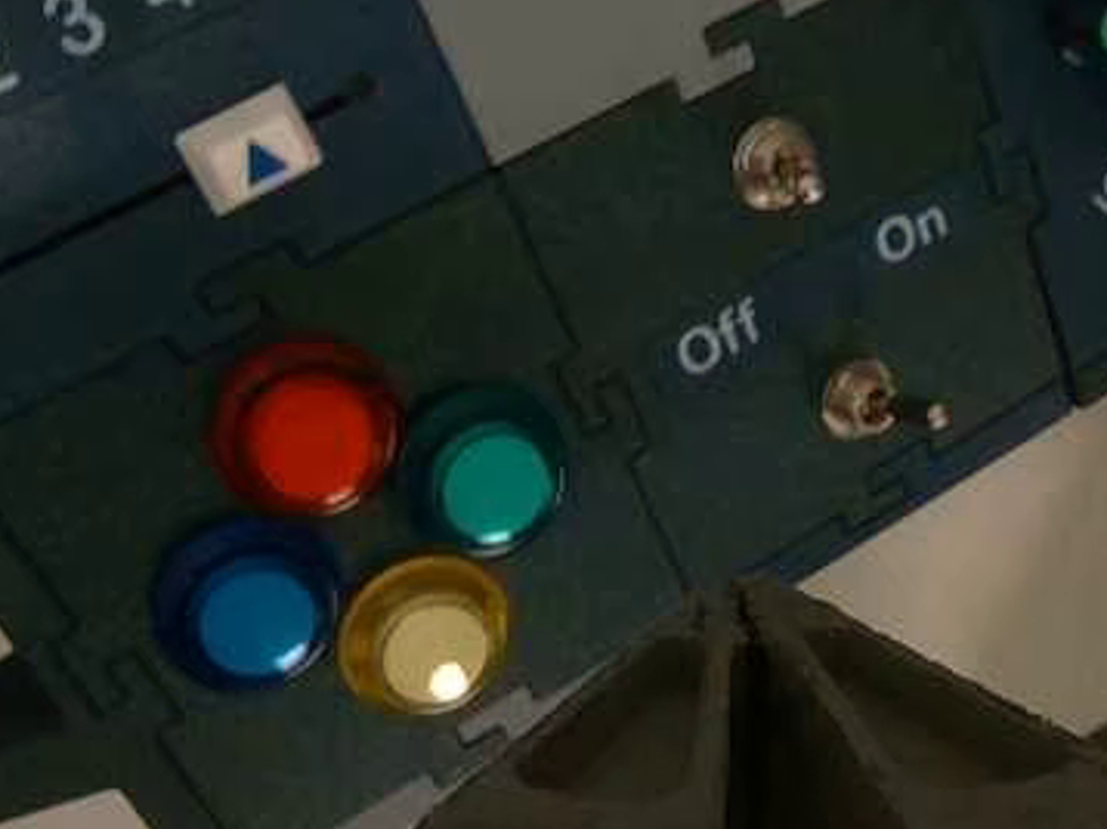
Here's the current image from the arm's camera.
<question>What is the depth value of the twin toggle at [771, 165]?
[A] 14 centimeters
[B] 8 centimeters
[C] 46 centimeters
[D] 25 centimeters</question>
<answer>[D] 25 centimeters</answer>
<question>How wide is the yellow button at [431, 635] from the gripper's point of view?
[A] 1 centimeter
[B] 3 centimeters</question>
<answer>[B] 3 centimeters</answer>
